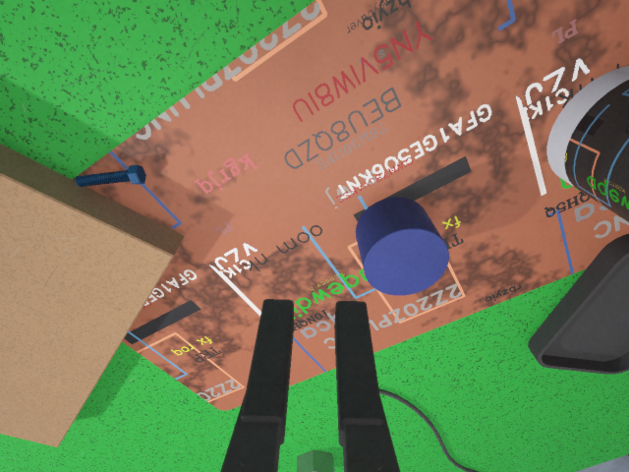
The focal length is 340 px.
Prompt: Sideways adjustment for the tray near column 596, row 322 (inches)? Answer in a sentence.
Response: The side-to-side move that centers the gripper on the tray near column 596, row 322 is 8.3 inches right.

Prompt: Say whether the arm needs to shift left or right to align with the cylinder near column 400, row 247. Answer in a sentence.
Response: Relative to the end effector, the cylinder near column 400, row 247 falls on the right.

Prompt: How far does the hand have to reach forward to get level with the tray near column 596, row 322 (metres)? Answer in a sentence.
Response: Projected onto the approach axis, the distance from the fingertips to the tray near column 596, row 322 comes to 0.115 metres.

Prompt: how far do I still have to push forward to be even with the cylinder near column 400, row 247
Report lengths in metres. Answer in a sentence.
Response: In the gripper's forward direction, the gap from the tips to the cylinder near column 400, row 247 measures 0.077 metres.

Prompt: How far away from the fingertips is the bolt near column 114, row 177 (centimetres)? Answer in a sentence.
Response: Right now, the bolt near column 114, row 177 is 14.5 centimetres from the gripper tips.

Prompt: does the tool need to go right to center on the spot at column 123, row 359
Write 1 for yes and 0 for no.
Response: 0

